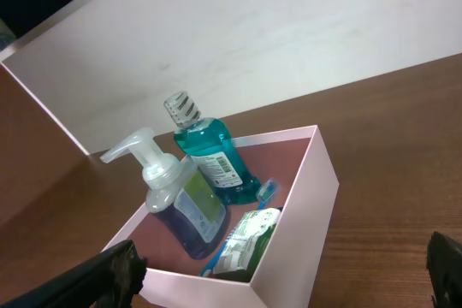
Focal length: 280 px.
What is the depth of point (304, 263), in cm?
24.8
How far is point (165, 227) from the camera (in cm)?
34.1
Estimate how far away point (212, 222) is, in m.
0.35
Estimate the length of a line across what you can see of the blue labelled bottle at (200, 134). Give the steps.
True size ≈ 17.5 cm
Edges: (171, 96), (253, 201)
Size in the image = √((253 − 171)² + (201 − 96)²) = 133 px
